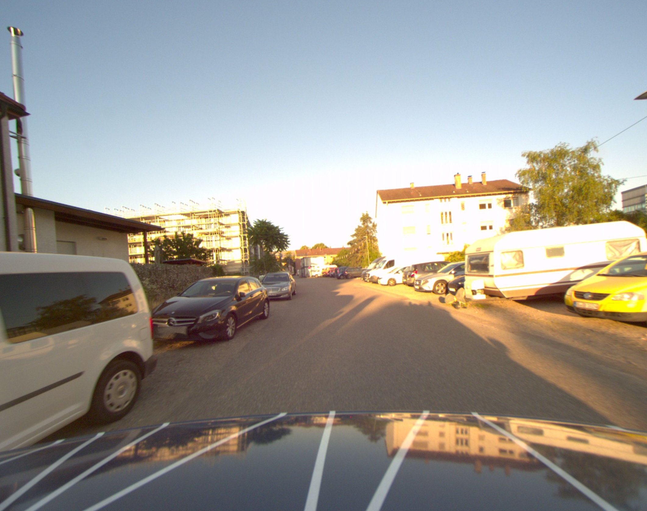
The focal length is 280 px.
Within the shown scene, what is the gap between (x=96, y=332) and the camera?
2.88 m

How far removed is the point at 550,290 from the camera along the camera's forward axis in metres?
8.10

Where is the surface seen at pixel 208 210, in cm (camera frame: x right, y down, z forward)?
(-1807, -699, 4527)

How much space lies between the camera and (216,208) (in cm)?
4495

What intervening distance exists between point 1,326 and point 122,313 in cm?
128

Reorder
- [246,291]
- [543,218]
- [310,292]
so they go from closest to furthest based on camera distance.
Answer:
1. [246,291]
2. [310,292]
3. [543,218]

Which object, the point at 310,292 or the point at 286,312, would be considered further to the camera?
the point at 310,292

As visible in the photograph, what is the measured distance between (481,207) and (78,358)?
4375cm

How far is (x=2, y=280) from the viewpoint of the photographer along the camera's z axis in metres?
2.30

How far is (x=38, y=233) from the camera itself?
882cm

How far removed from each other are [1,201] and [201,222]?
141 feet

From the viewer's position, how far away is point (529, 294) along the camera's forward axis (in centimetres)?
814

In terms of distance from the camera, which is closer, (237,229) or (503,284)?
(503,284)

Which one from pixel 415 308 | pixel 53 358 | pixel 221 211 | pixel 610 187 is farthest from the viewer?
pixel 221 211

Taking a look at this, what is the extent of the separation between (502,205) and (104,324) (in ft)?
135

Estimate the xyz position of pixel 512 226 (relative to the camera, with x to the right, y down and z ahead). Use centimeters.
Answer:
(1948, -290, 2793)

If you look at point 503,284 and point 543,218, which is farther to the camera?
point 543,218

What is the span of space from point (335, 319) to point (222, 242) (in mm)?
42627

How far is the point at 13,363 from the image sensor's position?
7.02 ft

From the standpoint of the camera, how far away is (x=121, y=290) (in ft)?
11.1

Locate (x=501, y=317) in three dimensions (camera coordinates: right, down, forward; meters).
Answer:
(5.31, 1.85, 7.95)

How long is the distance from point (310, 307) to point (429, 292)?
5.88 meters

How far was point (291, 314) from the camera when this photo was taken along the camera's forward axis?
10.6 meters
